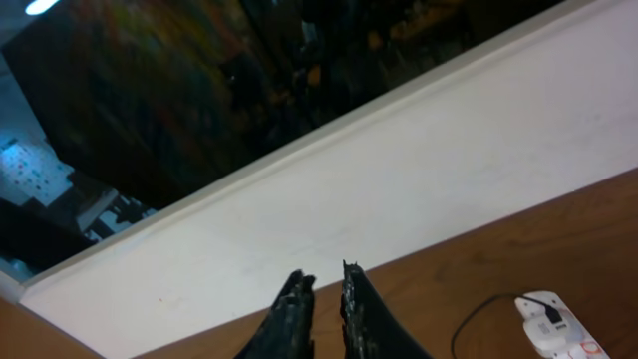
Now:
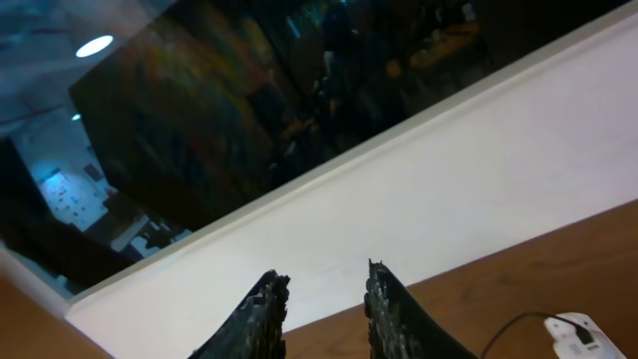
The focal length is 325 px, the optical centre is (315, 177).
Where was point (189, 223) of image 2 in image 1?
[158, 201]
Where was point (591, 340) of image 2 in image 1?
[559, 319]
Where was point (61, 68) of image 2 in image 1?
[7, 27]
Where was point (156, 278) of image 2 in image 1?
[122, 258]
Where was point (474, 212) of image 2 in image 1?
[450, 192]
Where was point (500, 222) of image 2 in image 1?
[476, 202]
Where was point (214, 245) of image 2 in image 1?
[185, 224]
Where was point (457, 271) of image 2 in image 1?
[431, 250]
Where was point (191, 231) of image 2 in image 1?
[157, 210]
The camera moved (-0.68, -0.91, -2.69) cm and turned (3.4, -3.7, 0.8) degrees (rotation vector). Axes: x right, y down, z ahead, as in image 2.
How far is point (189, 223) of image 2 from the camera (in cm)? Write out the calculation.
Match in image 1: (158, 201)
Lens distortion: small
Without the rotation = (158, 201) rotated by (-3.4, 3.7, -0.8) degrees = (183, 222)
Parallax in x = 183 − 189 = -6 px, too small to triangulate
Depth by eye ≈ 86.3 cm
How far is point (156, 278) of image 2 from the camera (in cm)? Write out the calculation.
Match in image 1: (122, 258)
Lens distortion: small
Without the rotation = (122, 258) rotated by (-3.4, 3.7, -0.8) degrees = (148, 278)
Parallax in x = 148 − 156 = -8 px, too small to triangulate
Depth by eye ≈ 85.2 cm
